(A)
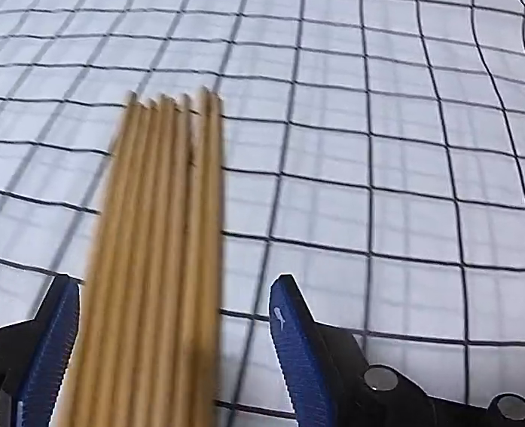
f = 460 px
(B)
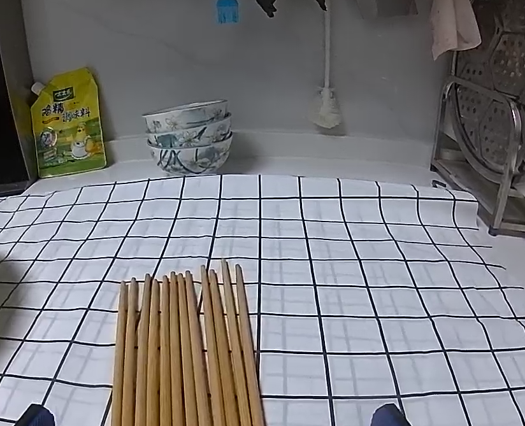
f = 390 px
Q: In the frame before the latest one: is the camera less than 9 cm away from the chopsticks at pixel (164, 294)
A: no
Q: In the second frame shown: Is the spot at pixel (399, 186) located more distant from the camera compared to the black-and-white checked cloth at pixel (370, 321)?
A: yes
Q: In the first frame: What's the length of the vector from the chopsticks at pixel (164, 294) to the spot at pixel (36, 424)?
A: The distance is about 11.7 cm.
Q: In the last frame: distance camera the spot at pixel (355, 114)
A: Close to 60.5 cm.
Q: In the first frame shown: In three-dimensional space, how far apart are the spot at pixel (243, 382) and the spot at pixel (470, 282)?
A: I get 11.3 cm.
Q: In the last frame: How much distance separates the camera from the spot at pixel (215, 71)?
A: Looks like 57.9 cm.
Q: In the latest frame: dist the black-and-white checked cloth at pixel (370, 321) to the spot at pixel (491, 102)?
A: Roughly 36.1 cm.
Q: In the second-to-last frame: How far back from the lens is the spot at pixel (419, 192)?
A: The spot at pixel (419, 192) sits about 23.1 cm away.
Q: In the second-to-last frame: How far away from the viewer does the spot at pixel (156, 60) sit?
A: Looks like 29.6 cm.
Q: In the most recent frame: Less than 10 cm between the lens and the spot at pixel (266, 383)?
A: no
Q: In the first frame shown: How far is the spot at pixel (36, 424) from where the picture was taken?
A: The camera is 7.3 cm from the spot at pixel (36, 424).
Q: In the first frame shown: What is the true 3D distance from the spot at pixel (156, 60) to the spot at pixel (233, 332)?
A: 19.7 cm
